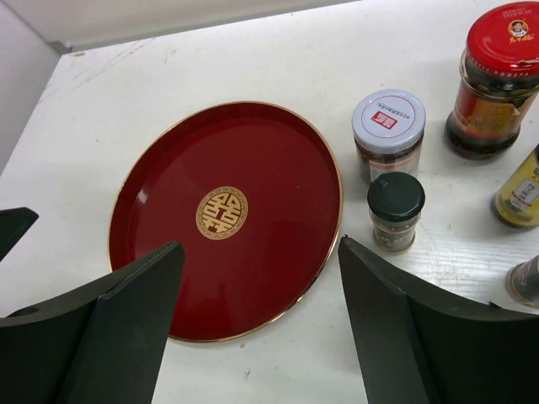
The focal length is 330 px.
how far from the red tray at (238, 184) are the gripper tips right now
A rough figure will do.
276 millimeters.
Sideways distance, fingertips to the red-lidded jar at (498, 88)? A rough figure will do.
178 millimeters right.
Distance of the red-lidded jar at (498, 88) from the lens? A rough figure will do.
246 millimeters.
